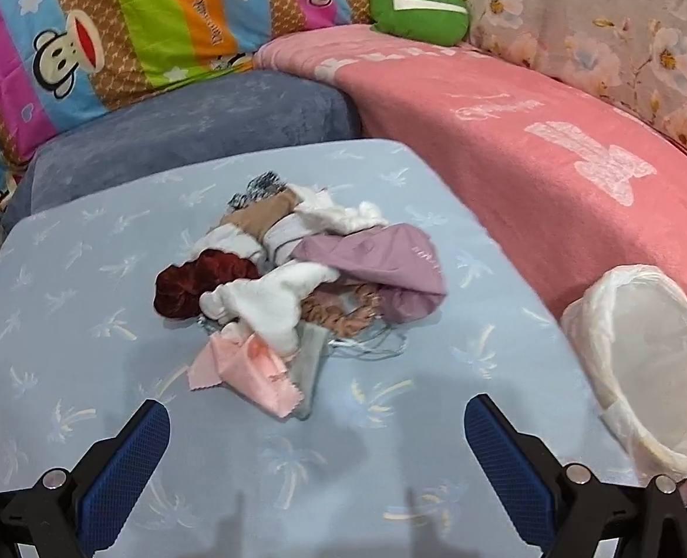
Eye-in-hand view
### Pixel (345,198) or the blue palm-print counter at pixel (457,275), which one's closer?
the blue palm-print counter at pixel (457,275)

### Under 43cm from the camera, pixel (460,337)?
yes

### Would you say pixel (450,53) or pixel (305,257) is farther from the camera?
pixel (450,53)

### Which is farther out, pixel (518,449) or pixel (348,388)?
pixel (348,388)

### distance from camera to pixel (51,231)?
about 38.9cm

### distance from the blue palm-print counter at pixel (457,275) to pixel (51,231)?
about 53.0cm

